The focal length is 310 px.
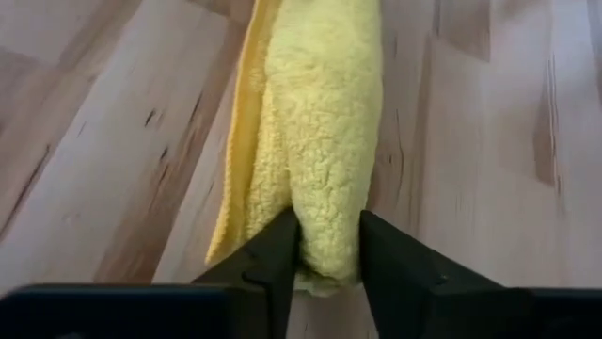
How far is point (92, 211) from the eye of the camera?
0.10 meters

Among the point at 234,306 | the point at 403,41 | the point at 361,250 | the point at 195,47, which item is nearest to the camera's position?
the point at 234,306

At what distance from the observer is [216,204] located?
11.4cm

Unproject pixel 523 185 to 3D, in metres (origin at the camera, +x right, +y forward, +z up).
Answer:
(0.125, 0.171, -0.008)

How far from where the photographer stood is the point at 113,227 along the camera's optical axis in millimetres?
100

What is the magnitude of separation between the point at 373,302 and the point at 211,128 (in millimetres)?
86

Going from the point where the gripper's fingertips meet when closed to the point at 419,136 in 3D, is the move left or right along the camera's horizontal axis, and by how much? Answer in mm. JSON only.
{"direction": "right", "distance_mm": 48}

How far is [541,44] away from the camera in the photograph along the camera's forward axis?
0.21 m

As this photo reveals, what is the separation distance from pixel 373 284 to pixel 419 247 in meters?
0.02

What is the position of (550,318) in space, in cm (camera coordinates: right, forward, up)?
(3.0, 3.6, -1.8)

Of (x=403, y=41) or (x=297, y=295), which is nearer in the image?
(x=297, y=295)

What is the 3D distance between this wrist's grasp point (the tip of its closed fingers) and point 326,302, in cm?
3.1

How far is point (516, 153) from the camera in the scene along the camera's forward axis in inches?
6.94

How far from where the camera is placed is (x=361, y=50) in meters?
0.10

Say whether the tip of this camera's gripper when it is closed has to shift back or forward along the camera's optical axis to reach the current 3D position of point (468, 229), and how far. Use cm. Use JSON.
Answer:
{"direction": "forward", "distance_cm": 4.0}

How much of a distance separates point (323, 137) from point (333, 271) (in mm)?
39

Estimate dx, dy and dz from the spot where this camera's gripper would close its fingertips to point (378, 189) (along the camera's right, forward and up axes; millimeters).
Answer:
(24, 29, 11)

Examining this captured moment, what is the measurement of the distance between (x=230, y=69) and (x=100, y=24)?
0.05 m

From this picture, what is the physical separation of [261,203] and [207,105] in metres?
0.05

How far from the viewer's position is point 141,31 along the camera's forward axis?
0.402 feet

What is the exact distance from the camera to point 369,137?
97 millimetres

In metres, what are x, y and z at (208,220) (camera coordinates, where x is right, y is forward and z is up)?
(-0.035, 0.111, -0.018)

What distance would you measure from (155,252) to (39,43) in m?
0.09

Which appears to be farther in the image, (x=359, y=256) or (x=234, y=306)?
(x=359, y=256)

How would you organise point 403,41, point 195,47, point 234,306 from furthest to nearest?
point 403,41 > point 195,47 > point 234,306

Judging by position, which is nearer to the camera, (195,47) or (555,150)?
(195,47)

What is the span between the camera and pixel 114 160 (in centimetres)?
10.5
